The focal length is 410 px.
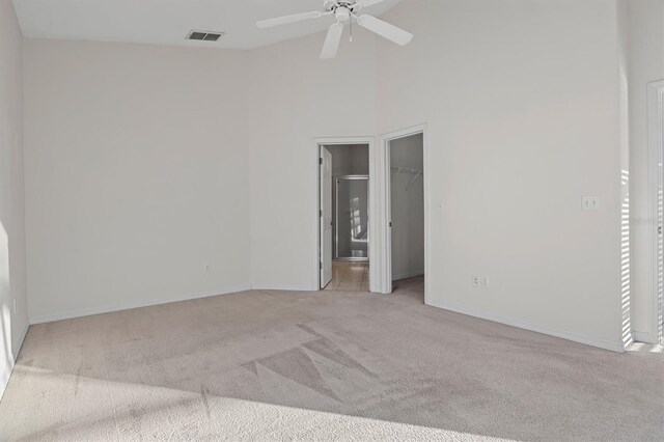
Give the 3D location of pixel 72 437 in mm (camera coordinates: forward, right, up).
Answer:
(1974, -1262, -1050)

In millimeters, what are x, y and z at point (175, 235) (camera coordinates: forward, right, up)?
(4965, -1907, -171)

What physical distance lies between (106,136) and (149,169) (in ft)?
1.84

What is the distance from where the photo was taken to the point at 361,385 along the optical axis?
2480mm

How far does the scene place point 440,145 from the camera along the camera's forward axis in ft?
14.4

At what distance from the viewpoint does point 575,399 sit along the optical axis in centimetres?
227

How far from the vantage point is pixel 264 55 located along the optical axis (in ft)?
17.6

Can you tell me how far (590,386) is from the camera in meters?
2.43

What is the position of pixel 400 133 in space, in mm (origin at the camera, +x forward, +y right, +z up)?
(4867, 826, 1050)

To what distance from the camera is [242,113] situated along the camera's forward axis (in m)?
5.39

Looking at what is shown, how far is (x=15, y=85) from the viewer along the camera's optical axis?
3.59 metres

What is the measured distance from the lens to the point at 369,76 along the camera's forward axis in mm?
5164

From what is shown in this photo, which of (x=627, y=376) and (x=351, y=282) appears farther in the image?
(x=351, y=282)

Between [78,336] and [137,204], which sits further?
[137,204]

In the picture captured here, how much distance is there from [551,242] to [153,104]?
447 centimetres

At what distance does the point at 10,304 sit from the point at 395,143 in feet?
16.6

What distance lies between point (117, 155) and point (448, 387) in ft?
13.6

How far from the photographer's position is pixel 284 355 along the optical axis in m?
3.01

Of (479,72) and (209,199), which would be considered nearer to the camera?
(479,72)

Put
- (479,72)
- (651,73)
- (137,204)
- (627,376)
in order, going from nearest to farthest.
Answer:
(627,376) < (651,73) < (479,72) < (137,204)

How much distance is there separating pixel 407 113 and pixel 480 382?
318 cm

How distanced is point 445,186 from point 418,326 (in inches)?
60.7

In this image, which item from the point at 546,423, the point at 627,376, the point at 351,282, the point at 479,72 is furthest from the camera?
the point at 351,282
